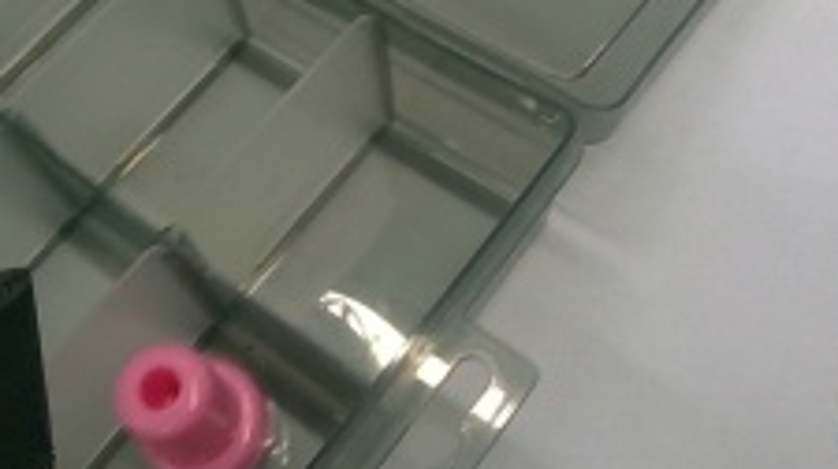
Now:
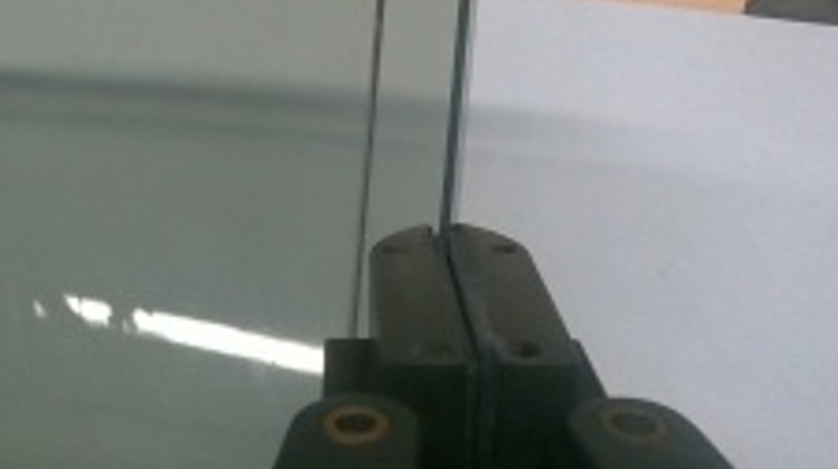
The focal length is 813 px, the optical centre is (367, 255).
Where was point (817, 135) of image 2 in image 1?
out of view
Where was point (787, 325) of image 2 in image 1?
out of view
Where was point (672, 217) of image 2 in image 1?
out of view
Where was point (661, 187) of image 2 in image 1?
out of view
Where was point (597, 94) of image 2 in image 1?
out of view
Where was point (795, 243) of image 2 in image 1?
out of view
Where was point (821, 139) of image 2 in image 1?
out of view
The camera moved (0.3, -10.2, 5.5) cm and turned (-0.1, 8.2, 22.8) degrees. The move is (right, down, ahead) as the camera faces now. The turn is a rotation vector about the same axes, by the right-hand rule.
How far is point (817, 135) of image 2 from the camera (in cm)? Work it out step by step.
Match in image 1: out of view, so can't triangulate
Depth by eye ≈ 17.0 cm
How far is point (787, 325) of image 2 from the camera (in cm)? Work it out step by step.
Match in image 1: out of view, so can't triangulate
Depth by eye ≈ 15.7 cm
